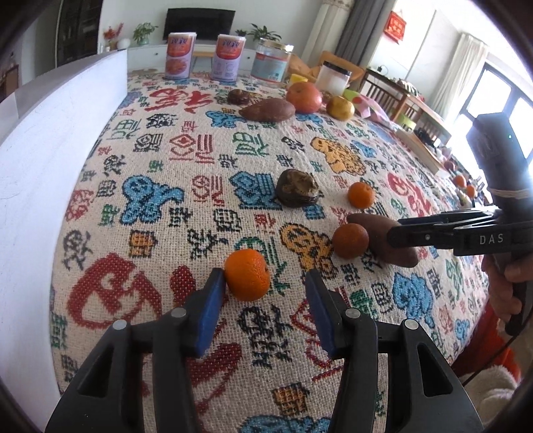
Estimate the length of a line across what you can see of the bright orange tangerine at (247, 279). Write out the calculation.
Real size ≈ 3.2 cm
Edge pixels: (240, 249), (253, 301)
Apparent size = √((253 − 240)² + (301 − 249)²) = 54 px
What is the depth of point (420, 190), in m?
0.328
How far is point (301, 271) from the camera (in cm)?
15.4
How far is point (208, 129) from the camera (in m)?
0.244
